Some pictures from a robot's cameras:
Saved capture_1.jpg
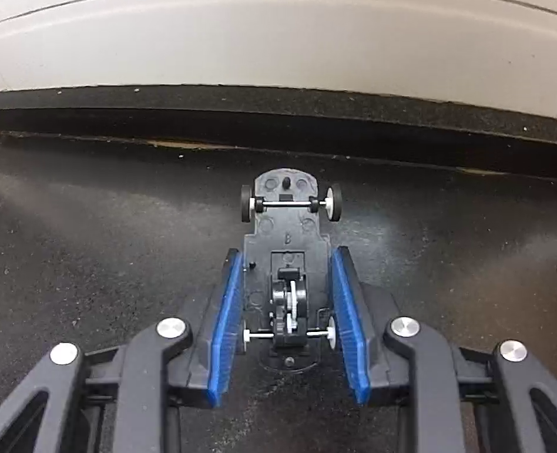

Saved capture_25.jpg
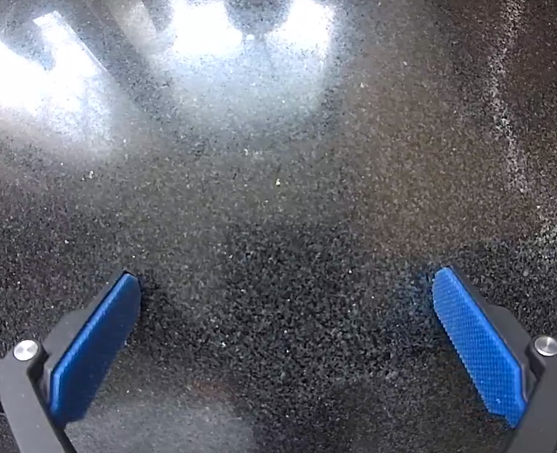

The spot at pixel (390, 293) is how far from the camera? 12.9 centimeters
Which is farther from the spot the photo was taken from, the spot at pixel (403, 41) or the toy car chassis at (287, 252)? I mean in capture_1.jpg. the spot at pixel (403, 41)
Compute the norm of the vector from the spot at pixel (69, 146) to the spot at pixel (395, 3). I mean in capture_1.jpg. 23.9 centimeters
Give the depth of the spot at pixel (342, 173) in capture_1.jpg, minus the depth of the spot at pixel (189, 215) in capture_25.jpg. 6.9 centimeters
